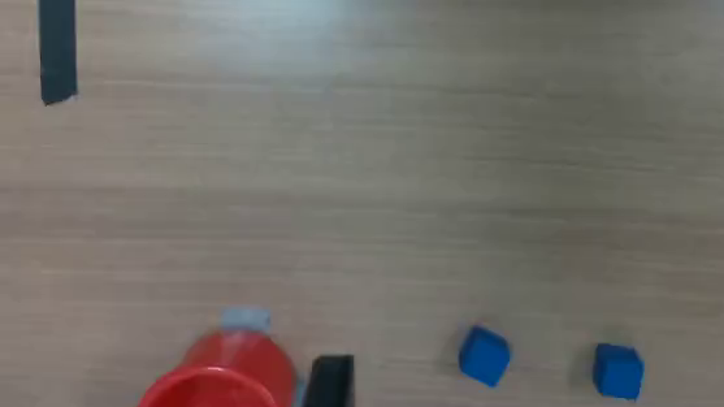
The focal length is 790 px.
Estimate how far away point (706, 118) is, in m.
0.52
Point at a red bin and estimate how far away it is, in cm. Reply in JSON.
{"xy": [235, 371], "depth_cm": 47.4}
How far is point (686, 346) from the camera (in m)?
0.55
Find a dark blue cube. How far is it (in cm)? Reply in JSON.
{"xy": [484, 354], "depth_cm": 51.8}
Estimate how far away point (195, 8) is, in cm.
51.1
